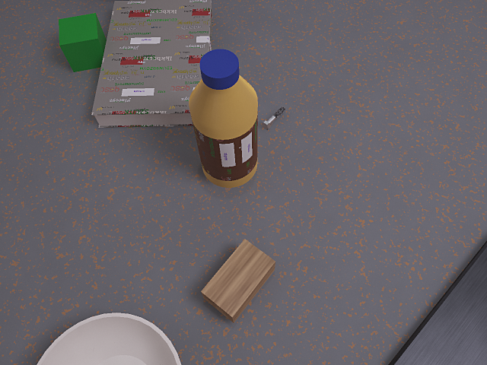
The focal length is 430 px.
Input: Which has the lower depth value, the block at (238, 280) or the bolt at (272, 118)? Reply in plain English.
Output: Closer: the block
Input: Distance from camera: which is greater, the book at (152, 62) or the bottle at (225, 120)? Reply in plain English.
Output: That would be the book.
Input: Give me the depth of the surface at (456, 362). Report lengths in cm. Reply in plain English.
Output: Maybe 34.8 centimeters.
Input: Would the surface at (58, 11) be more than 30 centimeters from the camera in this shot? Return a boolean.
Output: true
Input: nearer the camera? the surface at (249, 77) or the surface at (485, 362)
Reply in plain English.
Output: The nearer one is the surface at (485, 362).
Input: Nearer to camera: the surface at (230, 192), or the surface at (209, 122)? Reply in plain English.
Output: The nearer one is the surface at (209, 122).
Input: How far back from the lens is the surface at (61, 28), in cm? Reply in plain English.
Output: Roughly 49.9 centimeters from the viewpoint.
